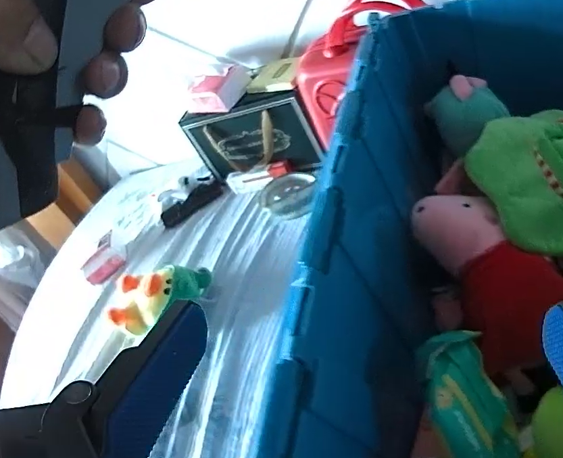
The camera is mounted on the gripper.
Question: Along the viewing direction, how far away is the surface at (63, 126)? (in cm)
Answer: 15.6 cm

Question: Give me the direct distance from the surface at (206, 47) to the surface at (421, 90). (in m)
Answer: 0.517 m

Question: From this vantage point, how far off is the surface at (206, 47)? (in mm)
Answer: 826 mm

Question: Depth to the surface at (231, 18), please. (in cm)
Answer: 75.7 cm

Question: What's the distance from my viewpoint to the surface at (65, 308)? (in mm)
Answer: 931 mm

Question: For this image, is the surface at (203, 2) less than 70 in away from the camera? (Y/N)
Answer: Y

